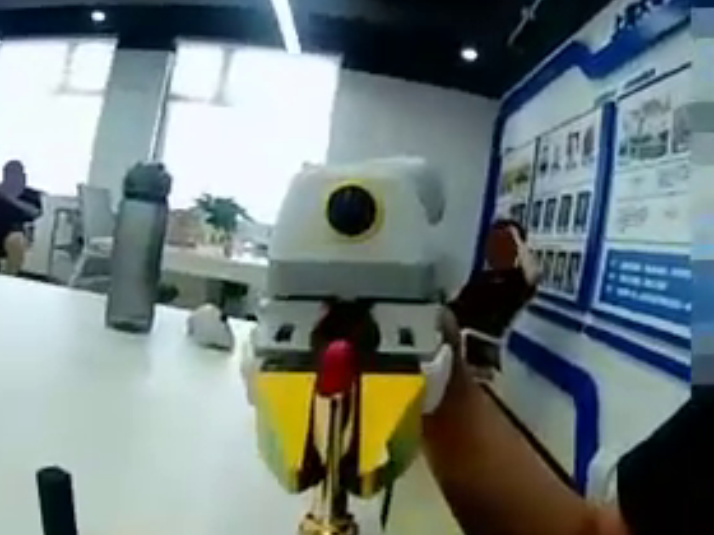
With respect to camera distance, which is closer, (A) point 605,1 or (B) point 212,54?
(A) point 605,1

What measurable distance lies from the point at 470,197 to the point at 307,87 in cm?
172.2

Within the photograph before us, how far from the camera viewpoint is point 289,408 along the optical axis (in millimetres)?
153

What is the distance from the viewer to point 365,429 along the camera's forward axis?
0.465 feet

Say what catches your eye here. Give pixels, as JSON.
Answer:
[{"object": "dark water bottle", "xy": [136, 248]}]

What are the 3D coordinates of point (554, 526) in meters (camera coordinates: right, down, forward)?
(0.138, 0.171, 0.317)

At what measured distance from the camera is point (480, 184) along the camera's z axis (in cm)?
457.5

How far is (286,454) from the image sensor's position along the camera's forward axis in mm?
136

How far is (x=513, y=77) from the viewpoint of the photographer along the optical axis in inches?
167.65

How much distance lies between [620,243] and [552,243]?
746 millimetres

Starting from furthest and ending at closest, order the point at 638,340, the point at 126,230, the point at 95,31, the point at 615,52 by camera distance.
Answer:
the point at 95,31 > the point at 615,52 > the point at 638,340 > the point at 126,230

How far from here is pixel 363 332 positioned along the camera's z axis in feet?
0.761

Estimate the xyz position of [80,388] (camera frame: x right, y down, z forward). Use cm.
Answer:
(-25.5, 11.1, 44.2)

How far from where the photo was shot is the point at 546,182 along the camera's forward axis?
3.163 metres

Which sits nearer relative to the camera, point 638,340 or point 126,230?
point 126,230

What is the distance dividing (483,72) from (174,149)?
2.808m

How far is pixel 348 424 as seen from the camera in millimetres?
135

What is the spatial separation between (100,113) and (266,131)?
1.607m
